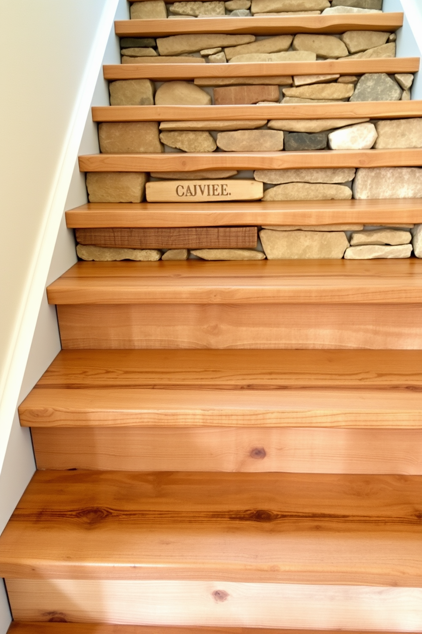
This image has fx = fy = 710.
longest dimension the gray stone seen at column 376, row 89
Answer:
0.5 feet
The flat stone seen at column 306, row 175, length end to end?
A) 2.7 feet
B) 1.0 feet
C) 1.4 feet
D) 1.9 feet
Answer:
B)
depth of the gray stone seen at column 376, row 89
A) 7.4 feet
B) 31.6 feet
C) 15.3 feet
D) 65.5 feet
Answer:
A)
